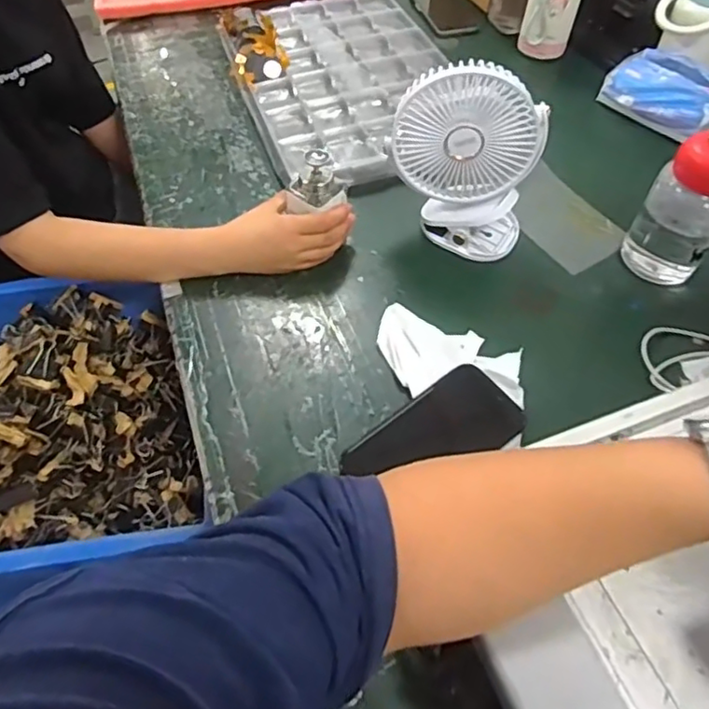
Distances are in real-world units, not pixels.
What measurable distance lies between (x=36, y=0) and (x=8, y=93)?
0.495 feet

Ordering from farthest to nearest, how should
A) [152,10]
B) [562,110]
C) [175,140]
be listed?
[152,10]
[562,110]
[175,140]

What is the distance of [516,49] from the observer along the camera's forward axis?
0.969 metres

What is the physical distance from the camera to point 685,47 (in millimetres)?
849

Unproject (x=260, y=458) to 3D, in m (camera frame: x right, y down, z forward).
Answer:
(-0.086, 0.085, 0.572)

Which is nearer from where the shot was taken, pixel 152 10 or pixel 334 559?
pixel 334 559

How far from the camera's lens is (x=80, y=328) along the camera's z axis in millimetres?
758

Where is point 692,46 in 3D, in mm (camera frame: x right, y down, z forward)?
(474, -439, 842)

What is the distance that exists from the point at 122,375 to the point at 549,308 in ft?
1.614

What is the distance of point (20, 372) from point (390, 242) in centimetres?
44.8

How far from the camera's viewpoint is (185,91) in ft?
2.897

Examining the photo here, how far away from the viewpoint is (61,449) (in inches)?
27.07

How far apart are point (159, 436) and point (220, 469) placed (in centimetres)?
20.2

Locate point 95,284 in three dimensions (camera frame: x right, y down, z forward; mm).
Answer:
(-332, -93, 768)

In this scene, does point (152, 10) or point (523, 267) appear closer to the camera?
point (523, 267)

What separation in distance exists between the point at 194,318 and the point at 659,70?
707 mm

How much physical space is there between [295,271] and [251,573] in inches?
16.21

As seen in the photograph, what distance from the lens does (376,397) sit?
1.993 feet

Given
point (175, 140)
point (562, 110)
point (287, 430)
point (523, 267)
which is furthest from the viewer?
point (562, 110)

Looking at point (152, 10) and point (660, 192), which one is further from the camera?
point (152, 10)

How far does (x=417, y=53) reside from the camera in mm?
905

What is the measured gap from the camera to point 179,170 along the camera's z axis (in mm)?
783

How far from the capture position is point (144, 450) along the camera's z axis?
2.402 ft
